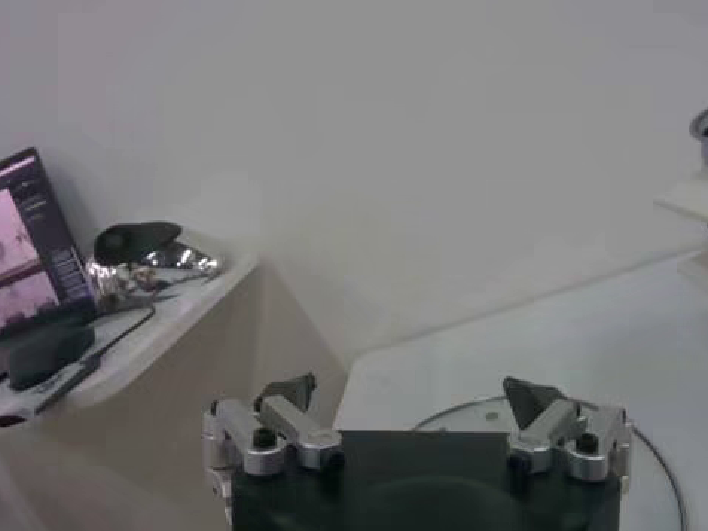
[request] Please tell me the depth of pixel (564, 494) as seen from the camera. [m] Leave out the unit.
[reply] 0.14
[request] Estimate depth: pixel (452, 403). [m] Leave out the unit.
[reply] 0.54
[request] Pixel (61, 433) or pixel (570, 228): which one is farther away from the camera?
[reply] pixel (61, 433)
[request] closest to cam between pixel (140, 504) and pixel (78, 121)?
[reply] pixel (78, 121)
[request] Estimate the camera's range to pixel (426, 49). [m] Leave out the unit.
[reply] 0.62
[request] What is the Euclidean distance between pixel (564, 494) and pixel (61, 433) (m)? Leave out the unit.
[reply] 1.01
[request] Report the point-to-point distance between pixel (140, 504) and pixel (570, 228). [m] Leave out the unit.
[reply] 0.90
